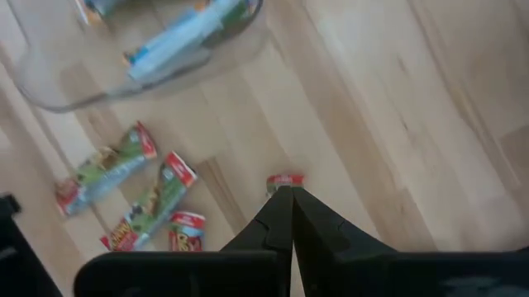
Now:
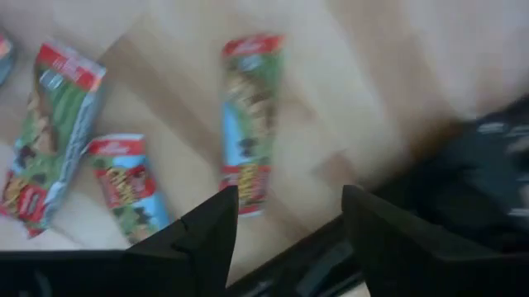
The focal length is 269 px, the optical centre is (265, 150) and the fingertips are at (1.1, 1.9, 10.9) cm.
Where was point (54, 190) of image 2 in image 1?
[142, 238]
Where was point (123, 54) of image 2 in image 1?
[209, 168]
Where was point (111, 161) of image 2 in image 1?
[182, 228]
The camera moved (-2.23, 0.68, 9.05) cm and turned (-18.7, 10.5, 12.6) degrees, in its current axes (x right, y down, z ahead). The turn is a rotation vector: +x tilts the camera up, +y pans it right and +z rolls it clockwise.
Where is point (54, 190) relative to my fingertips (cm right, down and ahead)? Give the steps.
In image 1: (142, 238)
Lens distortion: small
Without the rotation = (142, 238) rotated by (18.7, -10.5, -12.6) degrees = (102, 182)
Parallax in x = 102 - 54 = 48 px
Pixels from centre = 102 - 265 = -163 px
Depth = (focal length * move right - pixels from centre * move ahead) / parallax = (269 * (-2.23) - (-163) * 9.05) / 48 = (-599.87 - (-1475.15)) / 48 = 875.28 / 48 = 18.2 cm
Right of the camera ≈ -14.4 cm
Down from the camera ≈ 2.8 cm
Offset = (right, down, depth) - fingertips = (-14.4, 2.8, 18.2) - (1.1, 1.9, 10.9) = (-15.5, 0.9, 7.3) cm
Between the fingers? no
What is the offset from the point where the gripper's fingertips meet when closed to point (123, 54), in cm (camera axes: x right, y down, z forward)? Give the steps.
In image 1: (209, 168)
Lens distortion: small
Without the rotation = (209, 168) rotated by (18.7, -10.5, -12.6) degrees = (148, 96)
Parallax in y = 96 - 54 = 42 px
Pixels from centre = 96 - 150 = -54 px
Depth = (focal length * move down - pixels from centre * move ahead) / parallax = (269 * 0.68 - (-54) * 9.05) / 42 = (182.92 - (-488.7)) / 42 = 671.62 / 42 = 16.0 cm
Right of the camera = (x - centre x) * depth / focal length = (123 - 265) * 16.0 / 269 = -8.4 cm
Down from the camera = (y - centre y) * depth / focal length = (54 - 150) * 16.0 / 269 = -5.7 cm
Offset = (right, down, depth) - fingertips = (-8.4, -5.7, 16.0) - (1.1, 1.9, 10.9) = (-9.5, -7.6, 5.1) cm
Between the fingers? no
